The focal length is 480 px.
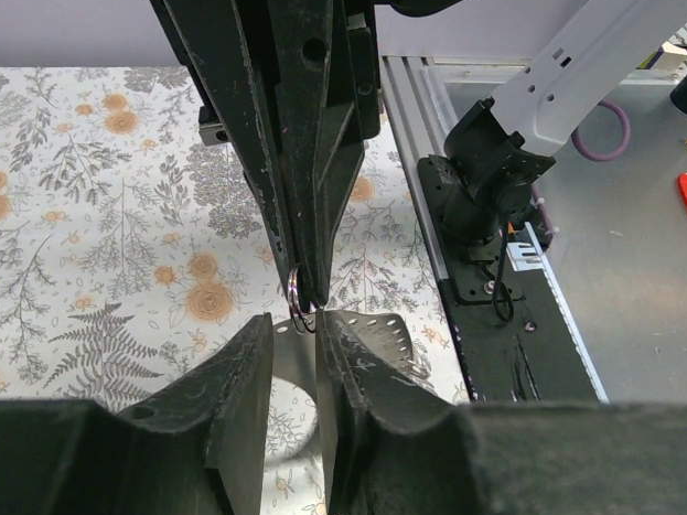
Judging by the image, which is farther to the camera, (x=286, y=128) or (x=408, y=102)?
(x=408, y=102)

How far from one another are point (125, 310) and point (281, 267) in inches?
13.45

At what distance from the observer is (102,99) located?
585mm

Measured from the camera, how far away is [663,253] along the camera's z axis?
583 mm

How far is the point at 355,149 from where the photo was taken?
0.195 m

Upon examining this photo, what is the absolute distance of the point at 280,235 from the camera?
0.504 ft

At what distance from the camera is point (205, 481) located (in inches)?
2.20

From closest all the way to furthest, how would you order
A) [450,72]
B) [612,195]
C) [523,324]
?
[523,324] < [612,195] < [450,72]

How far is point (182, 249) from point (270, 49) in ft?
1.238

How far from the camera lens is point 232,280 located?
473 mm

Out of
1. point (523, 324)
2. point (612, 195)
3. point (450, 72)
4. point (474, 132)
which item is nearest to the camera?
point (474, 132)

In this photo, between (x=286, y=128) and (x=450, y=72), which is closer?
(x=286, y=128)

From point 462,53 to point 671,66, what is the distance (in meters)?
0.342

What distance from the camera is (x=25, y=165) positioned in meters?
0.510

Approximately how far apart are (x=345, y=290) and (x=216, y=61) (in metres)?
0.363

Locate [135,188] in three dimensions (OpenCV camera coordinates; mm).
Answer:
(-237, -79, 517)

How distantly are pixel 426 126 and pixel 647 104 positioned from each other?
1.166ft

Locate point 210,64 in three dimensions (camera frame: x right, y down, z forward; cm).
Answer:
(-4.1, -5.9, 14.1)

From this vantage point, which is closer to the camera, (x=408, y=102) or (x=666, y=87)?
(x=408, y=102)

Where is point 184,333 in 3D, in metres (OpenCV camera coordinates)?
(-0.150, 0.072, 0.434)

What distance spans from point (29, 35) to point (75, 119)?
6.11 inches

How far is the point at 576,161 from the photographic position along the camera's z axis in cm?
64.7

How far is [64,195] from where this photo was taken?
49.7cm
